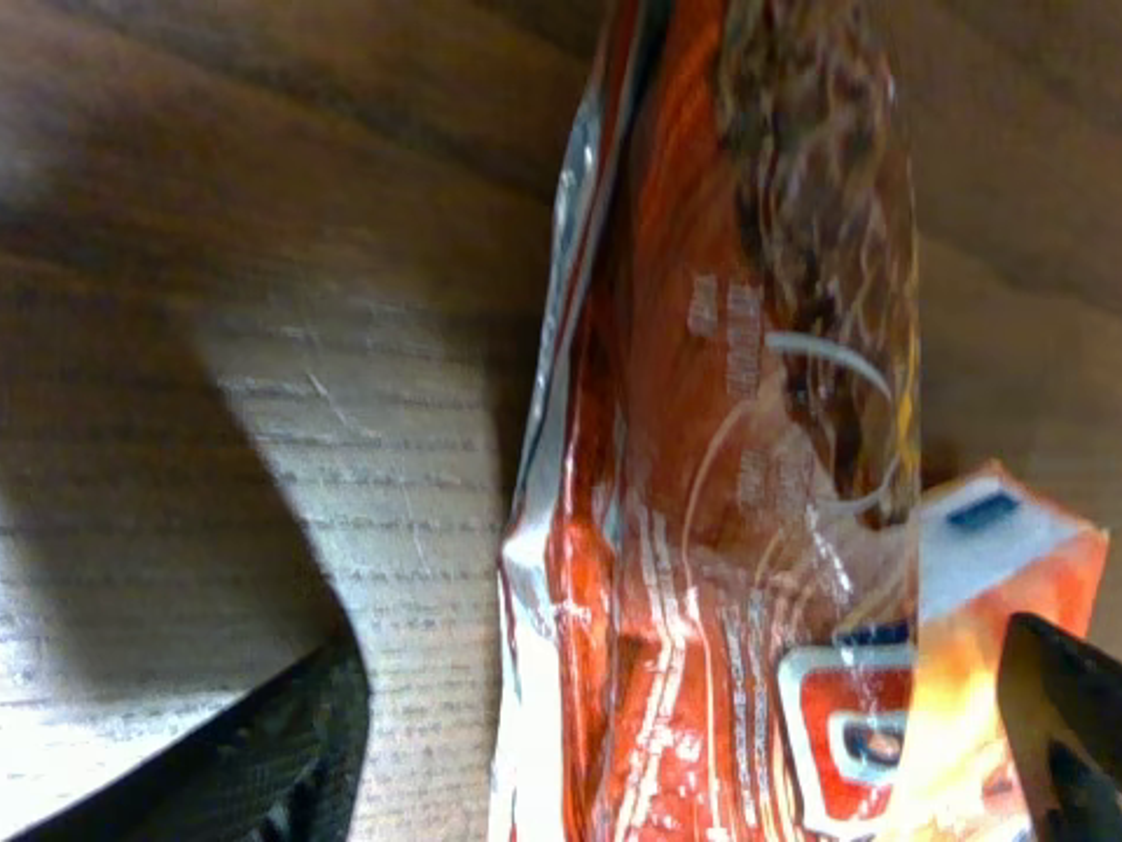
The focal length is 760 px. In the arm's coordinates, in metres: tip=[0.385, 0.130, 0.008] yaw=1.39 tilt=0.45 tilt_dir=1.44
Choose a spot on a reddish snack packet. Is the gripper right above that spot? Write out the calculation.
Reddish snack packet: pixel (709, 548)
Where the gripper would land: (657, 696)
Offset right in the picture ≈ 0.000 m
Offset up in the picture ≈ 0.027 m
Picture right, in the arm's axes = (cos(yaw), sin(yaw)) = (cos(1.39), sin(1.39)) = (0.180, 0.984)
Picture up, in the arm's axes = (-sin(yaw), cos(yaw)) = (-0.984, 0.180)
Move = offset right * picture right + offset up * picture up = 0.000 * (0.180, 0.984) + 0.027 * (-0.984, 0.180) = (-0.027, 0.005) m
Target = tip + move = (0.385, 0.130) + (-0.027, 0.005) = (0.358, 0.135) m
Length of the move = sqrt((-0.027)^2 + 0.005^2) = 0.027 m
Lined up (within 0.02 m)? 0.027 >= 0.02, so no
